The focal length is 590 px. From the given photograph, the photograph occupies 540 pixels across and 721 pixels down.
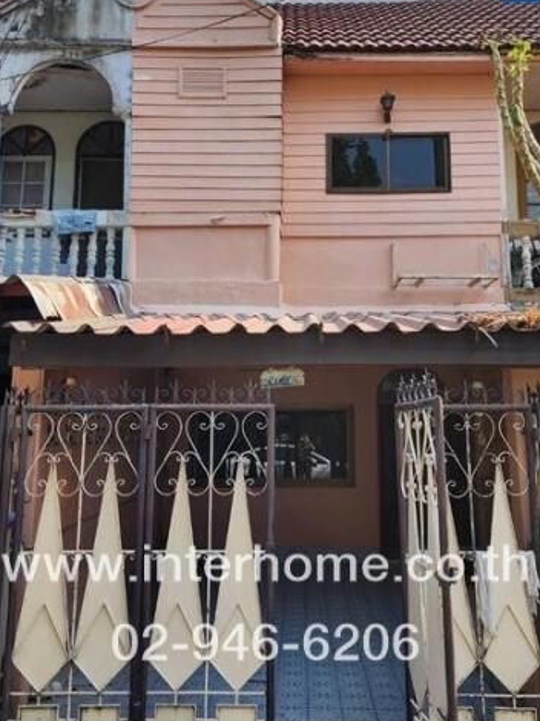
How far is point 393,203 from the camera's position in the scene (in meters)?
7.42

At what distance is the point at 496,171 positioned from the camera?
7.31 metres

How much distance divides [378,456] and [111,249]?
16.2 ft

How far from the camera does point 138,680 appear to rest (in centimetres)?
427

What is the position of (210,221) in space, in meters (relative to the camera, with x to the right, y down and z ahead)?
(-0.72, -1.70, 7.14)

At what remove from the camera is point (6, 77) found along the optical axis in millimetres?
7285

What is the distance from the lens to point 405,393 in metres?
4.44

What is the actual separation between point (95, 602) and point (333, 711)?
2126 millimetres

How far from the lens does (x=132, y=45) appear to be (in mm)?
7240

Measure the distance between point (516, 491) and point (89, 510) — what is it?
4.33 meters

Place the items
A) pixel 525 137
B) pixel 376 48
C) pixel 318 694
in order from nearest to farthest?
1. pixel 525 137
2. pixel 318 694
3. pixel 376 48

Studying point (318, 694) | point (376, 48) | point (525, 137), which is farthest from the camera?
point (376, 48)

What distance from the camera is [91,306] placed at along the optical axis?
5769 mm

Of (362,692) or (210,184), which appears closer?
(362,692)

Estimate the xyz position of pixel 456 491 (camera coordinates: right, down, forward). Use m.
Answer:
(2.52, 1.75, 8.11)

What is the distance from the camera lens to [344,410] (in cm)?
929

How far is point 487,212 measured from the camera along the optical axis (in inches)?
288

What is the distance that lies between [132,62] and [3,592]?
20.0 ft

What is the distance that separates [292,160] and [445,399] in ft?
13.1

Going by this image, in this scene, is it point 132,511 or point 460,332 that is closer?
point 460,332

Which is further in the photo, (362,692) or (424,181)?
(424,181)

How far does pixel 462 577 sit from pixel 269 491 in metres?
1.40

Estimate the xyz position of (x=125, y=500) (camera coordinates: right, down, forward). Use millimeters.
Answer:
(-1848, 1772, 7871)
